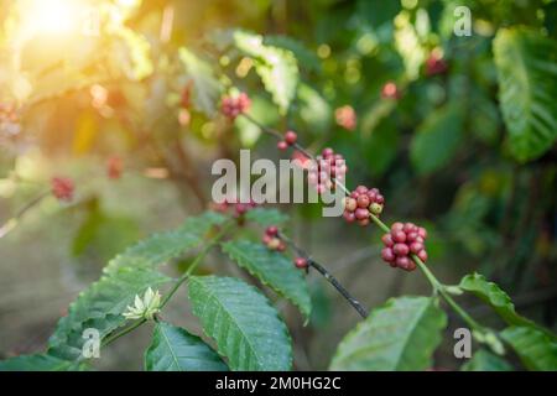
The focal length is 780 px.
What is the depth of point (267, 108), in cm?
110.8
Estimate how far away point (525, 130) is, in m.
0.83
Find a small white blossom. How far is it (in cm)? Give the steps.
Pixel: (144, 306)
Endpoints: (126, 318), (160, 295)
Size in pixels = √((160 - 126)² + (318 - 295)²) = 41 px
Real size ≈ 3.3 cm
Distance = focal length × real size / size in pixels = 780 × 3.3 / 41 = 62.8 cm
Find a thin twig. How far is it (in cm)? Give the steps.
Pixel: (327, 276)
Endpoints: (280, 233), (367, 314)
Size in pixels = √((367 - 280)² + (314 - 233)²) = 119 px
Real size ≈ 9.4 cm
Distance = focal length × real size / size in pixels = 780 × 9.4 / 119 = 61.6 cm
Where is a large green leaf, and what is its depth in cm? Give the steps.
Pixel: (167, 244)
Endpoints: (104, 271), (224, 217)
Size in pixels = √((224 - 104)² + (271 - 217)²) = 132 px
Real size ≈ 13.3 cm
Distance = focal length × real size / size in pixels = 780 × 13.3 / 132 = 78.6 cm
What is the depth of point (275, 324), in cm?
64.4
